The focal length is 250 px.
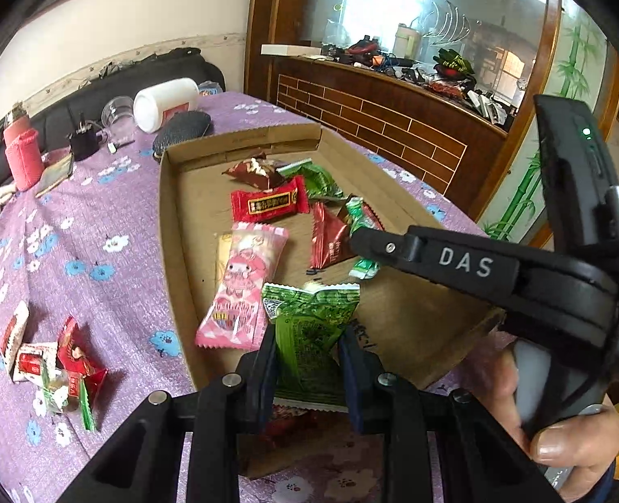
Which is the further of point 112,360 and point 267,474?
point 112,360

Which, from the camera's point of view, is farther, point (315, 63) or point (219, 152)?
point (315, 63)

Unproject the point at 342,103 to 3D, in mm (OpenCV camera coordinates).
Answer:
(128, -588, 862)

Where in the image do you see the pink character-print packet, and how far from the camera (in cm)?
(242,294), 13.4 cm

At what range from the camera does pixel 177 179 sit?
24.8cm

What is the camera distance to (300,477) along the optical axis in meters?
0.09

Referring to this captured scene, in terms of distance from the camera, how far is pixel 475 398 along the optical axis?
5.8cm

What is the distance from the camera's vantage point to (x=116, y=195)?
0.737ft

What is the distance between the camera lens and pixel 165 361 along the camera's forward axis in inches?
4.95

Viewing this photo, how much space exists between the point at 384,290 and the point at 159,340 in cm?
16.5

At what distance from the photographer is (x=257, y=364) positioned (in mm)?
85

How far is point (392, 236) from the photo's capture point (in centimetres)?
12.8

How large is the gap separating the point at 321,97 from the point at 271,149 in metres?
0.82

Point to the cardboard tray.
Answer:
[171,219]

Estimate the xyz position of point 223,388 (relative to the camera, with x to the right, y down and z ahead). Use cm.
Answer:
(-2.9, 4.5, 7.0)

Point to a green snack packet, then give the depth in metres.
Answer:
(311, 330), 0.103 metres

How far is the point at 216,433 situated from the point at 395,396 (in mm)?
54

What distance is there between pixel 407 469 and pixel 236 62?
193.2 cm

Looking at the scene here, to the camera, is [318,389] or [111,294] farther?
[111,294]

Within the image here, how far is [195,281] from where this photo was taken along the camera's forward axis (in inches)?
6.64
